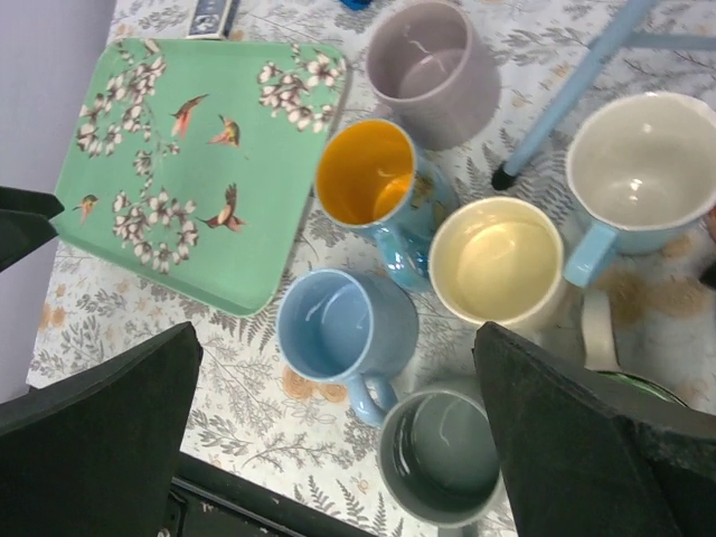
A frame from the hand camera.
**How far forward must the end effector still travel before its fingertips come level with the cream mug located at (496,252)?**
about 0.193 m

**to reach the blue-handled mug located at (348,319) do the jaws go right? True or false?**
true

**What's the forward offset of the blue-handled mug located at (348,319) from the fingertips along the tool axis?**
about 0.184 m

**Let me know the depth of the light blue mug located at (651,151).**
about 0.284 m

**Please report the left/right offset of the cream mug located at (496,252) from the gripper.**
0.134 m right

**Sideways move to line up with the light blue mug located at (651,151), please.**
0.187 m right

